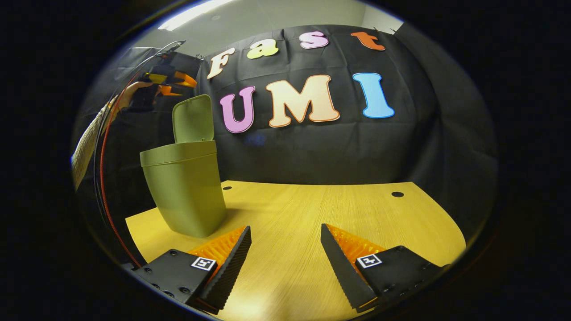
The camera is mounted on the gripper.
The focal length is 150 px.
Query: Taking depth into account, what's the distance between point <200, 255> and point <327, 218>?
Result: 42.3 centimetres.
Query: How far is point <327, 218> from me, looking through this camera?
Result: 42.6 centimetres.
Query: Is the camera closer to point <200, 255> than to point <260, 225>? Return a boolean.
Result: True
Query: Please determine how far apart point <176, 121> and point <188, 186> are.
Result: 34.0 centimetres.
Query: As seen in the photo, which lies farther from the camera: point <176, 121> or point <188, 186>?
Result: Point <176, 121>.
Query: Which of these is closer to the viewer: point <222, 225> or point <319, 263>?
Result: Point <319, 263>.
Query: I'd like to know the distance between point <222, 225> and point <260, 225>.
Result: 13.2 centimetres.
